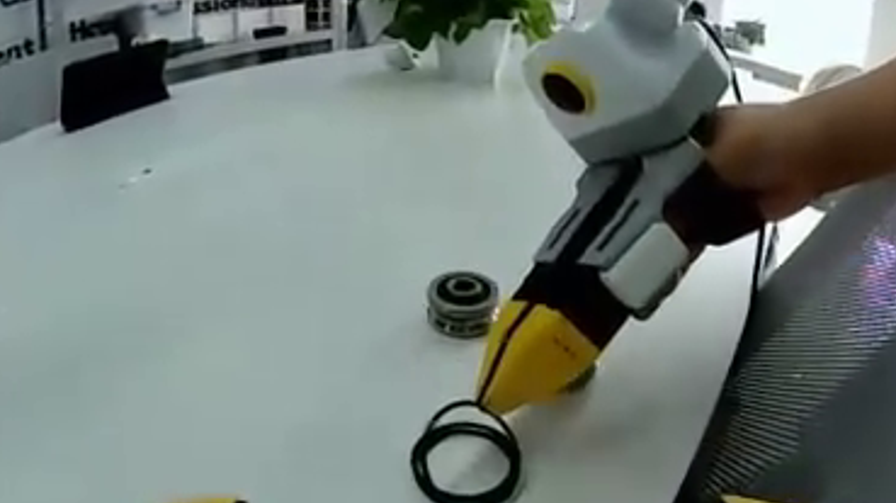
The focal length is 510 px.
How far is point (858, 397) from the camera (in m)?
0.21
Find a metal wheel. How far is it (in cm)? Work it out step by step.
Position in the image: (462, 304)
Endpoints: (463, 270), (463, 338)
Span in the image = 338 - 270 = 68 px
Real span ≈ 4.0 cm
Depth = focal length * real span / span in the image = 510 * 4.0 / 68 = 30.0 cm
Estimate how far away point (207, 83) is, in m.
0.92
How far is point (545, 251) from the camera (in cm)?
24.1
